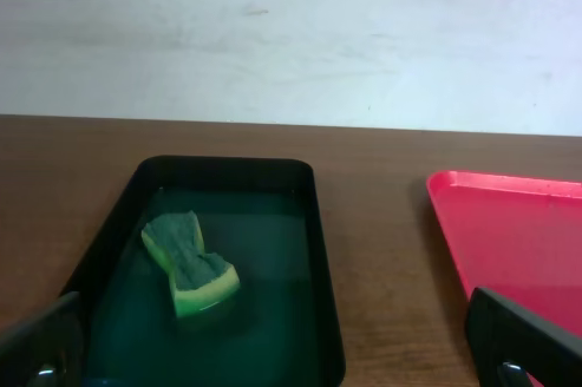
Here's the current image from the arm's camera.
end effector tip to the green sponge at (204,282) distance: 204 mm
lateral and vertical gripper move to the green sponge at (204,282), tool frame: left: 56 mm, then down: 126 mm
